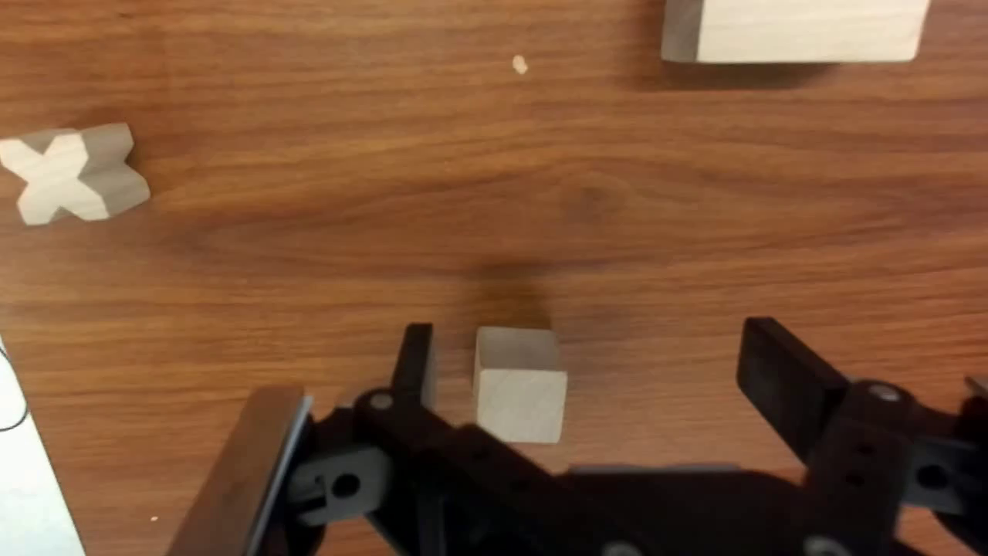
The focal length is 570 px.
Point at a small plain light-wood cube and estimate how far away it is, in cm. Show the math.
Pixel: (522, 405)
Edge pixels: (473, 382), (566, 387)
Span in pixels = √((566 − 473)² + (387 − 382)²) = 93 px
True span ≈ 3.0 cm
Depth = focal length × true span / span in pixels = 570 × 3.0 / 93 = 18.4 cm
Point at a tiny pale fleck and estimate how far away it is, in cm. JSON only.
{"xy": [519, 66], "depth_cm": 17.6}
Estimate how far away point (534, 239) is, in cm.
19.6
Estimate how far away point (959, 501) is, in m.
0.113
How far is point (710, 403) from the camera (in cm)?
22.3
